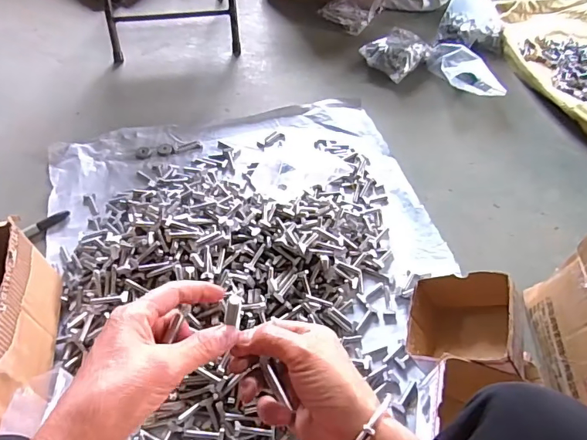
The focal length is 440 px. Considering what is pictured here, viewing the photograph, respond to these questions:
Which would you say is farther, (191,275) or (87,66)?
(87,66)

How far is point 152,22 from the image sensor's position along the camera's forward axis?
1.242 m

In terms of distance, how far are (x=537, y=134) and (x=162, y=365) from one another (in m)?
1.063

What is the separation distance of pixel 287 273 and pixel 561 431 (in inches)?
19.30

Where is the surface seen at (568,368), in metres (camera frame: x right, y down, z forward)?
(0.396, 0.214, 0.632)

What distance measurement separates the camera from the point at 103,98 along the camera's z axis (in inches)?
41.41

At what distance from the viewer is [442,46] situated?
116.8 centimetres

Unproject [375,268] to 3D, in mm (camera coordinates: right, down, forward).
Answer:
(149, 87, 798)

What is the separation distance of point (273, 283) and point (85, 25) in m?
0.976

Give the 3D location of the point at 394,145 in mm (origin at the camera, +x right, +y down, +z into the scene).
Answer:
(231, -171, 997)

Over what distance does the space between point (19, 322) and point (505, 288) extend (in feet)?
2.175

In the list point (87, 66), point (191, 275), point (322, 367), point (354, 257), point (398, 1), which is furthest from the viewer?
point (398, 1)

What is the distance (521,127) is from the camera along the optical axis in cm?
104.9

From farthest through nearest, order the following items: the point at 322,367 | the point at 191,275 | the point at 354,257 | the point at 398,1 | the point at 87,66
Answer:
1. the point at 398,1
2. the point at 87,66
3. the point at 354,257
4. the point at 191,275
5. the point at 322,367

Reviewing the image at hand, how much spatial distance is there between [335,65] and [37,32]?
809 mm

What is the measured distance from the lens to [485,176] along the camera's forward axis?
0.976 m

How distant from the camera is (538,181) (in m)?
0.985

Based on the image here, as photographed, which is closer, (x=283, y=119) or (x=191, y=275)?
(x=191, y=275)

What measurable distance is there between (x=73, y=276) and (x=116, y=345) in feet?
1.839

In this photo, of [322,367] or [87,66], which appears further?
[87,66]

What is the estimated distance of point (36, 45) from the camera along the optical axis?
1.160m

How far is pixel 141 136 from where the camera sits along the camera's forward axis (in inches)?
38.13

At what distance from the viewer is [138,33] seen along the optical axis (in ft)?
3.969
